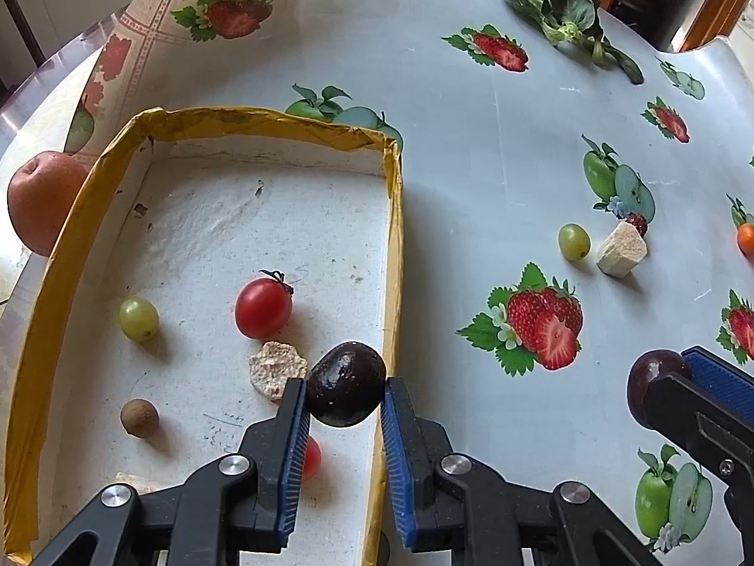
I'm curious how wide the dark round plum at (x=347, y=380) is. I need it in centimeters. 2.7 centimetres.
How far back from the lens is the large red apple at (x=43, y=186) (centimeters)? 19.6 centimetres.
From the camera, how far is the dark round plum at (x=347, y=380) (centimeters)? 11.3 centimetres.
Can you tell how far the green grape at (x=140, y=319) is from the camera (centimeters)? 20.0 centimetres.
